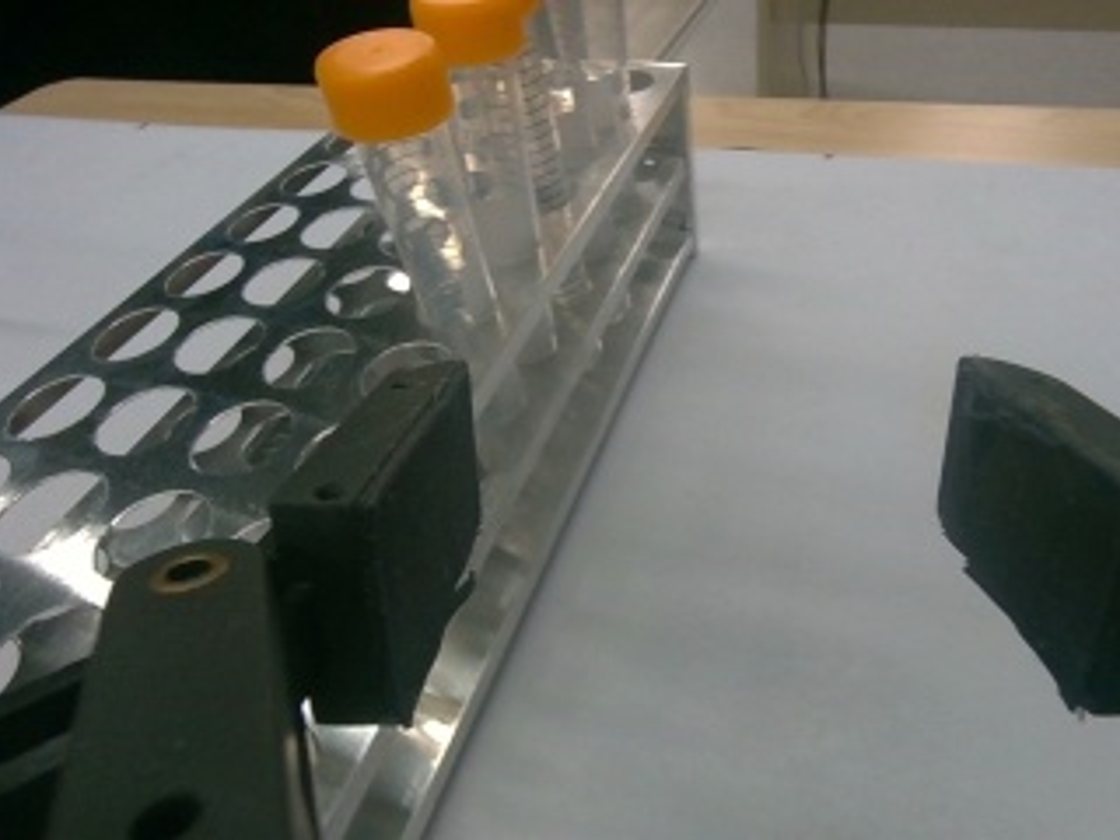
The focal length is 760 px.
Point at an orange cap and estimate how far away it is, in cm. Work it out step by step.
Location: (383, 68)
Opposite edges: (324, 97), (447, 72)
Size in the image = √((447 - 324)² + (97 - 72)²) = 126 px
Real size ≈ 2.0 cm
Depth = focal length × real size / size in the image = 760 × 2.0 / 126 = 12.1 cm
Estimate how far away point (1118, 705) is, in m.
0.075
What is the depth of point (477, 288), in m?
0.166
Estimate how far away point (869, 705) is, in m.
0.172
